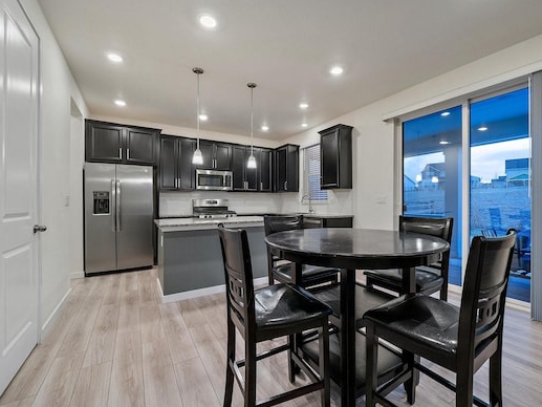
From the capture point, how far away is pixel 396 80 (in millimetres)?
3276

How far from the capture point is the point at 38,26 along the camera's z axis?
232 cm

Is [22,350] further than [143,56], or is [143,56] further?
[143,56]

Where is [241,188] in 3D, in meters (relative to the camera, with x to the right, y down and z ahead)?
(-0.61, -0.34, 5.92)

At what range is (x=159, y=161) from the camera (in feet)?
16.9

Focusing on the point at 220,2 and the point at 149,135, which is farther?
the point at 149,135

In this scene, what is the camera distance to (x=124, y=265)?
4521mm

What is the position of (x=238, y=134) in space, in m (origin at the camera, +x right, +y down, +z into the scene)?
(-0.72, -1.63, 6.27)

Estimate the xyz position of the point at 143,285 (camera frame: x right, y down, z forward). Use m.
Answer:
(-1.75, 1.15, 3.81)

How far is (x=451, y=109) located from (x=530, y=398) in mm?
3138

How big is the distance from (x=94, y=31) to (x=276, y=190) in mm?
4191

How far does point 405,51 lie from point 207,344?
11.3ft

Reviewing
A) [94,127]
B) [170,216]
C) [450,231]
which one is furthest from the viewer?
[170,216]

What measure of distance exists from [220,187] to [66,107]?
2878mm

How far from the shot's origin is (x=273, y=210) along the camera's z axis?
6.63 meters

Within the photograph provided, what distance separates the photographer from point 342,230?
7.00ft

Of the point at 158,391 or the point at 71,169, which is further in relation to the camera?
the point at 71,169

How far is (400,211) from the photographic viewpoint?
3719 millimetres

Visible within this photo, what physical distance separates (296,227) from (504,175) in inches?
98.3

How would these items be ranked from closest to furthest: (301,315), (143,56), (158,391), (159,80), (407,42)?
(301,315) → (158,391) → (407,42) → (143,56) → (159,80)

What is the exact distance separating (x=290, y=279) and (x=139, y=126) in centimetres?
437

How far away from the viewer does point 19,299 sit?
6.44 ft

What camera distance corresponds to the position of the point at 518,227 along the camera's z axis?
2.62 m
